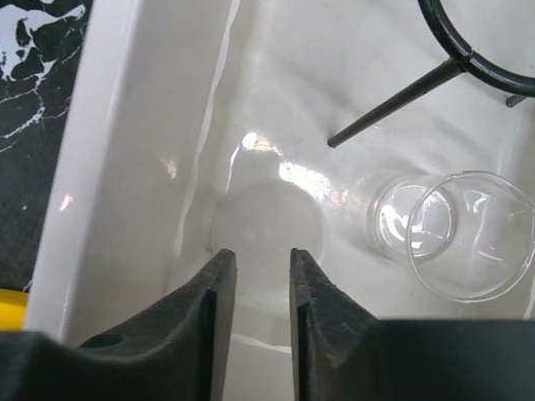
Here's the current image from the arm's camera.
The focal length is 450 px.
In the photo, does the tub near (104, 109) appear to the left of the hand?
yes
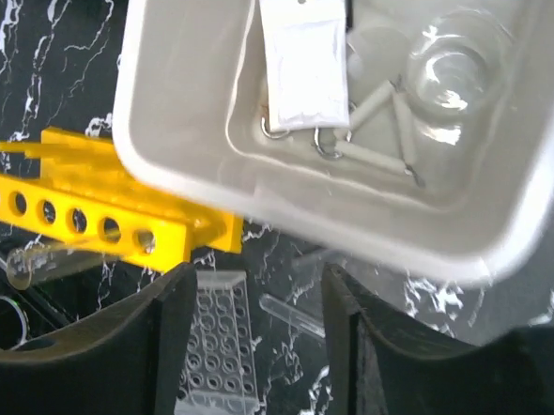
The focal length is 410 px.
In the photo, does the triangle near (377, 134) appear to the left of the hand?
no
